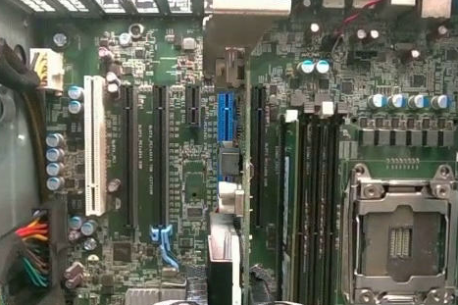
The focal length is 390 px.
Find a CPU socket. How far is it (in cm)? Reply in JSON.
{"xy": [399, 223], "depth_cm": 25.0}
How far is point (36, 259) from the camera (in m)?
0.221
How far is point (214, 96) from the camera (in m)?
0.247
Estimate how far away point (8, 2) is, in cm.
21.1
